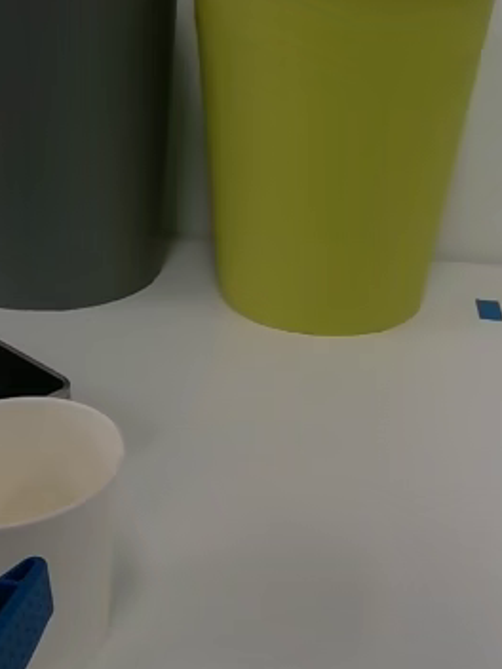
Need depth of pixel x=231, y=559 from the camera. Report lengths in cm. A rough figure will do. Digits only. 32
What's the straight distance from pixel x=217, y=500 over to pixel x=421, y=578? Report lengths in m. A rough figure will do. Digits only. 0.10
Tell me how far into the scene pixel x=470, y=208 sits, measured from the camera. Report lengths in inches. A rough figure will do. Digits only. 25
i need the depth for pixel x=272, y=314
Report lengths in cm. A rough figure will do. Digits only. 52
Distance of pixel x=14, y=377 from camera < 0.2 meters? no
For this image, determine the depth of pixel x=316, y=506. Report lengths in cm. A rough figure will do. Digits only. 35
